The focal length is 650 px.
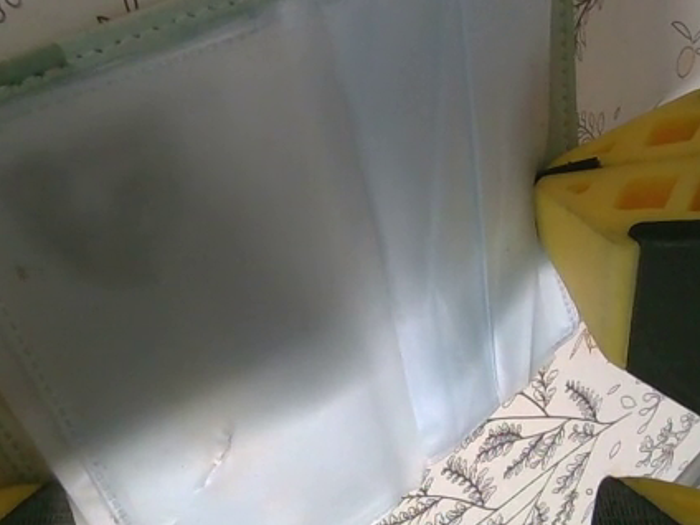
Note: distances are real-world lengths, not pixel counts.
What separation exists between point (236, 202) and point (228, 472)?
4.8 centimetres

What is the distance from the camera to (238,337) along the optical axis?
105mm

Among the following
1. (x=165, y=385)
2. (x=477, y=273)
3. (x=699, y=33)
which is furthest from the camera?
(x=699, y=33)

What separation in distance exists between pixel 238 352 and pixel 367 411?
0.04 metres

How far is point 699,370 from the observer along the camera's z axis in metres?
0.12

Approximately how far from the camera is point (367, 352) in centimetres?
12.4

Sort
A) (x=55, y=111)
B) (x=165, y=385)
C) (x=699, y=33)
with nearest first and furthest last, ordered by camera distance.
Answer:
1. (x=55, y=111)
2. (x=165, y=385)
3. (x=699, y=33)

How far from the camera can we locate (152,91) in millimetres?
86

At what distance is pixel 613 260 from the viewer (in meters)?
0.11

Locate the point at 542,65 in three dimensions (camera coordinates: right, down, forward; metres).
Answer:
(0.039, -0.040, 0.134)

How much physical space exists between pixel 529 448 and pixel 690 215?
9.5 cm

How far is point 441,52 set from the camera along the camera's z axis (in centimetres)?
11.5

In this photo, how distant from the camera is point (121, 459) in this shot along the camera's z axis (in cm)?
9.9

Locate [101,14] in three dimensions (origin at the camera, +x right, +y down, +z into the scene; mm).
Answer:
(-34, -34, 86)

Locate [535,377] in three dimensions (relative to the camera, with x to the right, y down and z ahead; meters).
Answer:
(0.050, 0.031, 0.174)

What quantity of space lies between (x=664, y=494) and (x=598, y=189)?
0.06 metres

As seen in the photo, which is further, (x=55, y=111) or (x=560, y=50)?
(x=560, y=50)

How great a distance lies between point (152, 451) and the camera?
10.2cm

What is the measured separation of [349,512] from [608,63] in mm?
120

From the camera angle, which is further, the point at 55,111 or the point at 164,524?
the point at 164,524

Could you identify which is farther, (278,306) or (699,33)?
(699,33)

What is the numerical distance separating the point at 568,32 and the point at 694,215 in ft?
0.18

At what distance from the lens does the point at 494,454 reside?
0.566 feet
